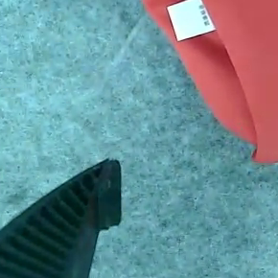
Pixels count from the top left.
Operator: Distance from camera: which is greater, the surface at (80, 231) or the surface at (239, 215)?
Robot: surface at (239, 215)
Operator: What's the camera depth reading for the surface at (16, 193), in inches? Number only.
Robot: 9.3
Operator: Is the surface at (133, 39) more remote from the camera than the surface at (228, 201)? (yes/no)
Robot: No
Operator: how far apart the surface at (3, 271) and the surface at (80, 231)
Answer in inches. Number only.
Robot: 0.9
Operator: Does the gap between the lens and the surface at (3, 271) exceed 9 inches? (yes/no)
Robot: No
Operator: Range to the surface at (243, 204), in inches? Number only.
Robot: 9.2
